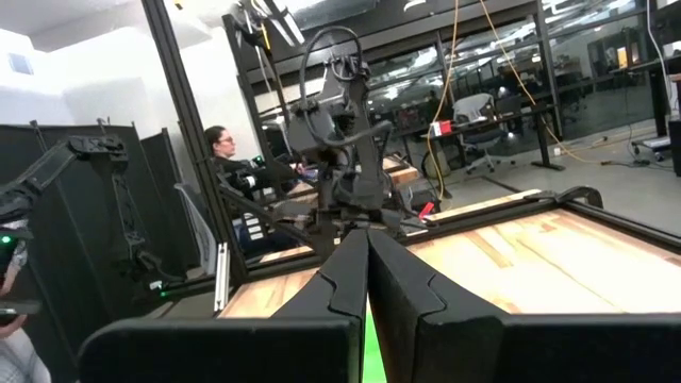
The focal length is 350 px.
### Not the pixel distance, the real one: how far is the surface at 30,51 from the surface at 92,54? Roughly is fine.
0.5 m

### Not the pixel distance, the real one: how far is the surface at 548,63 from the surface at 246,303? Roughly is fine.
4.1 m

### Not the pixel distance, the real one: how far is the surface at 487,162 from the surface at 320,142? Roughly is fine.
3.7 m

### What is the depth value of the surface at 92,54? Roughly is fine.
3.4 m

